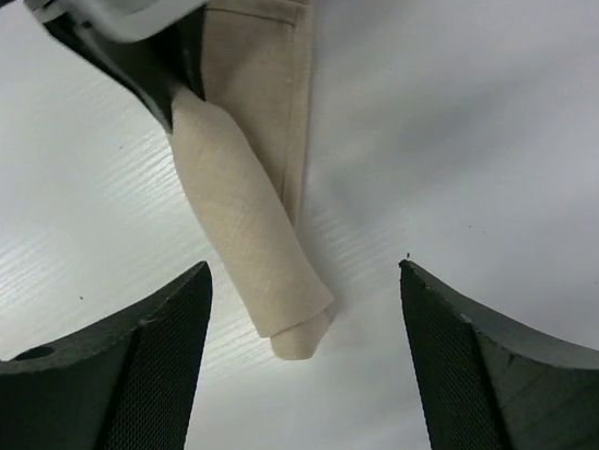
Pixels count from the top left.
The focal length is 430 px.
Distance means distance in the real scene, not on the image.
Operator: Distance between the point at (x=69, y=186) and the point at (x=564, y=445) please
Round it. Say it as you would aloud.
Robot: twenty-eight centimetres
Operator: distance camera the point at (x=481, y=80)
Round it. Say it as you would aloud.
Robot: twenty-three centimetres
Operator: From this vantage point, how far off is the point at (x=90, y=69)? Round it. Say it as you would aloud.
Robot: twenty-six centimetres
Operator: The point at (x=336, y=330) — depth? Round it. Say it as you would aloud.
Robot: twenty-four centimetres
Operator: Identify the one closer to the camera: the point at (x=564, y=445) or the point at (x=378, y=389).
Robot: the point at (x=564, y=445)
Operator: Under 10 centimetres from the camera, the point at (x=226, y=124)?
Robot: nope
